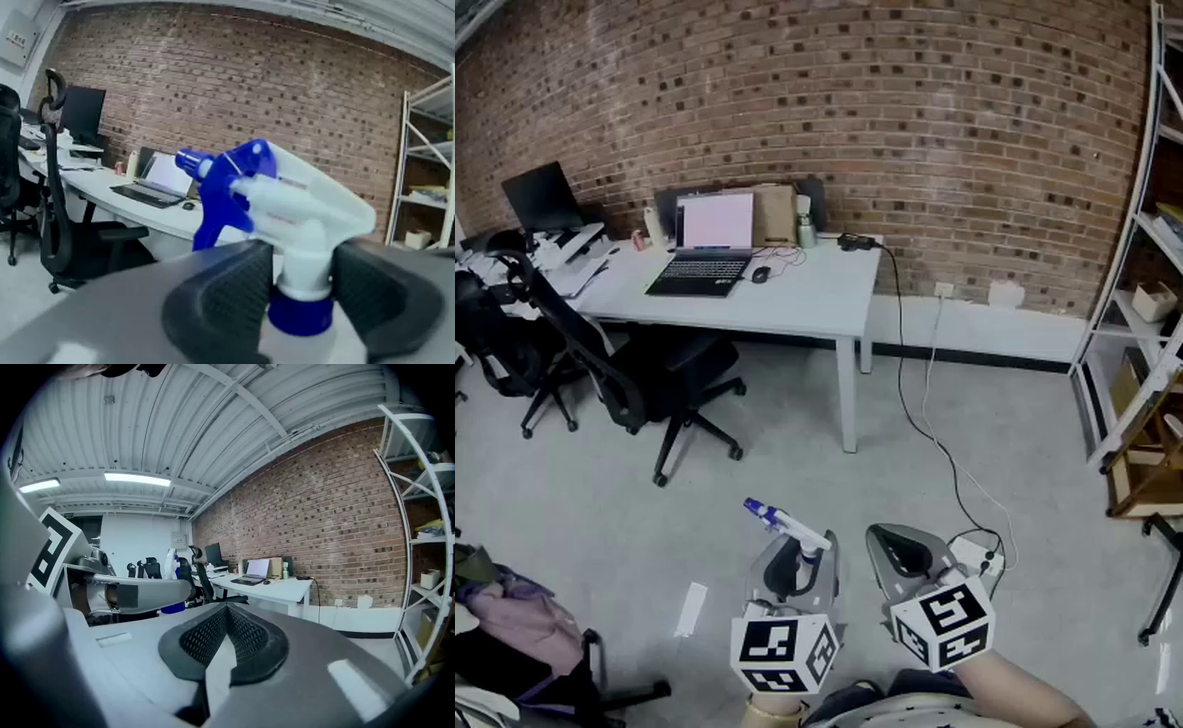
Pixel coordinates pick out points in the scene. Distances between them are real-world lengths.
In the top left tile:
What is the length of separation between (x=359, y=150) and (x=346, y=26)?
4.051 ft

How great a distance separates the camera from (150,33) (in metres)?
1.541

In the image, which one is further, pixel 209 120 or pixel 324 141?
pixel 209 120

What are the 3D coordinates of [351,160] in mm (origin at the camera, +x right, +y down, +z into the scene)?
(986, -152, 1303)

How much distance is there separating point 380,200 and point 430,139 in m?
0.846

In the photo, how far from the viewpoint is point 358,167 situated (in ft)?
4.259

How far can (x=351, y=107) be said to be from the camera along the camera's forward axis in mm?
1254

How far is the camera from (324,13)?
1.049 m

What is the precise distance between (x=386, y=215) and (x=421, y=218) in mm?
439

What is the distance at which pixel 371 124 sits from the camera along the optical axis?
1.232m

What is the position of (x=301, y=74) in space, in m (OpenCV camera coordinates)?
(0.564, -0.887, 1.312)

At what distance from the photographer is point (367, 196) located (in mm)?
1306

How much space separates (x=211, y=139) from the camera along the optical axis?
4.934ft

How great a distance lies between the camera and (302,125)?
53.39 inches

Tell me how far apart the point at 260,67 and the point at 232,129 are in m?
0.570

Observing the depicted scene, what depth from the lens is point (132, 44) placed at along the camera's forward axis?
158.6 centimetres

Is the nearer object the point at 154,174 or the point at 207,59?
the point at 154,174

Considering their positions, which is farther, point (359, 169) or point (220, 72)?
point (220, 72)

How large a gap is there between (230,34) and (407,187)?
2132 mm

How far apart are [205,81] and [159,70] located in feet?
1.477

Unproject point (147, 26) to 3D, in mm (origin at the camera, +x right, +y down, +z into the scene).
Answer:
(-904, -1434, 1543)
